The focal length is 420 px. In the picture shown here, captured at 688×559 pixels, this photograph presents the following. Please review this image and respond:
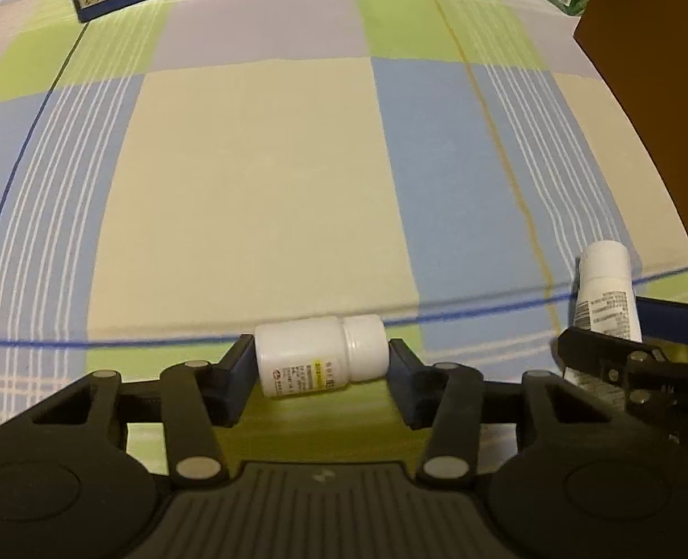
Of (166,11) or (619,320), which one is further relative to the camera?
(166,11)

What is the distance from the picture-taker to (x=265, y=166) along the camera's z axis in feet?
0.676

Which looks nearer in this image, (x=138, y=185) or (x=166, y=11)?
(x=138, y=185)

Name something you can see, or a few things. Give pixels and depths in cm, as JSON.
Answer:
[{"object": "white bottle", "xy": [320, 354], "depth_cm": 14.4}]

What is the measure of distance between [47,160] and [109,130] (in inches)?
1.66

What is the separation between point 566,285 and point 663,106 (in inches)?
6.86

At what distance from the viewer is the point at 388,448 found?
0.524 feet

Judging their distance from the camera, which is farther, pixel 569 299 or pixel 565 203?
pixel 565 203

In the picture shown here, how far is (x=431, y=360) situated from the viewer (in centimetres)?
17.6

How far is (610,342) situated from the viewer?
0.146 m

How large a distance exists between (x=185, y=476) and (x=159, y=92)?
0.232 meters

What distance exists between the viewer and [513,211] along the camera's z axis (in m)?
0.212

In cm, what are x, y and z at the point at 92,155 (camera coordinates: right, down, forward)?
(-14.0, -6.7, 19.8)

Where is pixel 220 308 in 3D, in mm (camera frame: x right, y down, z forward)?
(-52, 13, 175)

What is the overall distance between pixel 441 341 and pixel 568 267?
0.282 feet

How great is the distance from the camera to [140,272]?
6.95 inches

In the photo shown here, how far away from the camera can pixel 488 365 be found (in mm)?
177

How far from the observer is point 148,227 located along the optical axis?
0.185 metres
